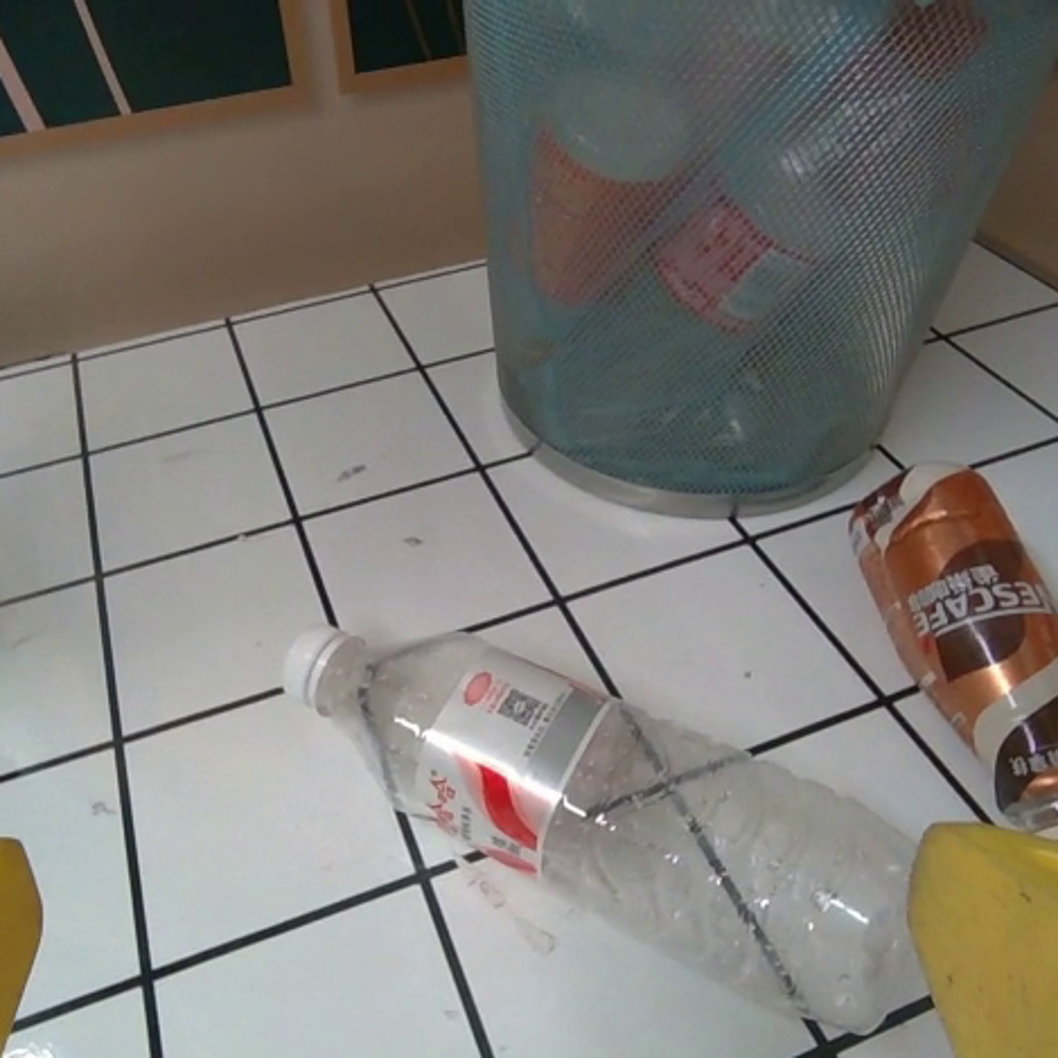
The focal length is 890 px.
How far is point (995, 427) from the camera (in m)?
0.475
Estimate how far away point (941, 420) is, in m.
0.482
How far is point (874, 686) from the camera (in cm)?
36.7
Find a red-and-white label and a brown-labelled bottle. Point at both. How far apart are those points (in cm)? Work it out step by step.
Red-and-white label: pixel (506, 743), depth ~ 28.7 cm
Brown-labelled bottle: pixel (968, 607), depth ~ 32.7 cm
Gap across the image ~ 17.8 cm
Depth gap = 32.7 - 28.7 = 4.0 cm
Distance = sqrt(gap across the image**2 + depth gap**2) = sqrt(17.8**2 + 4.0**2) = 18.2 cm
